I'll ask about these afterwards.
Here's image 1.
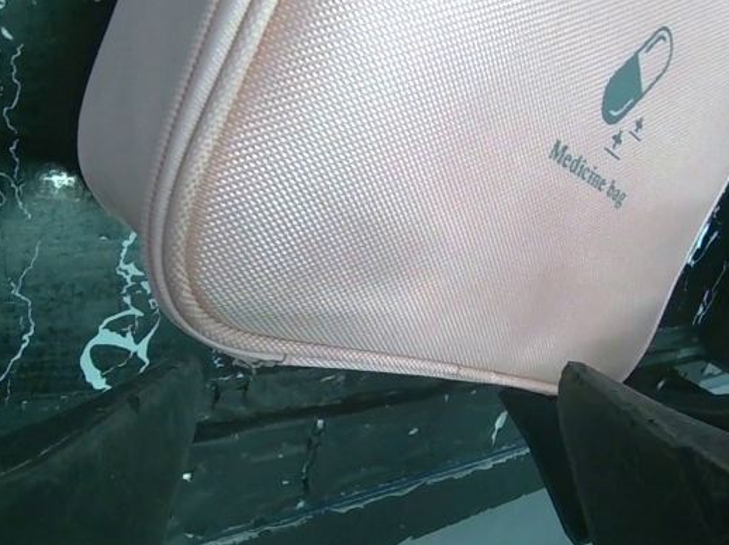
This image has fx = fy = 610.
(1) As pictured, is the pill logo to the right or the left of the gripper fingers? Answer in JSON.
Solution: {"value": "right"}
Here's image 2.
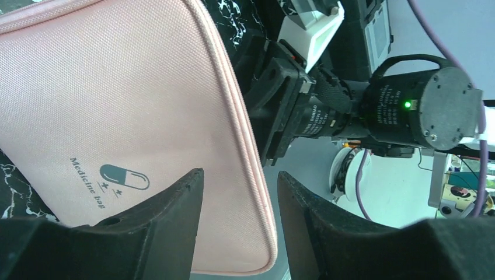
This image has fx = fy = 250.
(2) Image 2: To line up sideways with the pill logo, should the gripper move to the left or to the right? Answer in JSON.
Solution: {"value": "left"}
